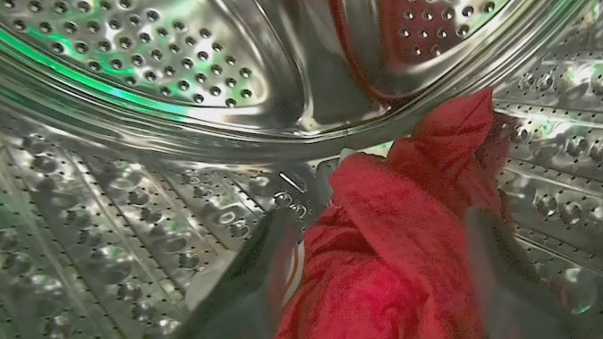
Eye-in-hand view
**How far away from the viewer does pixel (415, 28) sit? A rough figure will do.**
14 in

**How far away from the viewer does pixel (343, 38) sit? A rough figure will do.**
14 in

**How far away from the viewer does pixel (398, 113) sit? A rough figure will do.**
16 in

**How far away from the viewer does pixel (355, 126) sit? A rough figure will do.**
16 in

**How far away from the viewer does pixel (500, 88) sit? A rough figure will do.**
14 in

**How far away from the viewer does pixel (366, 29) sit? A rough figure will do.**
14 in

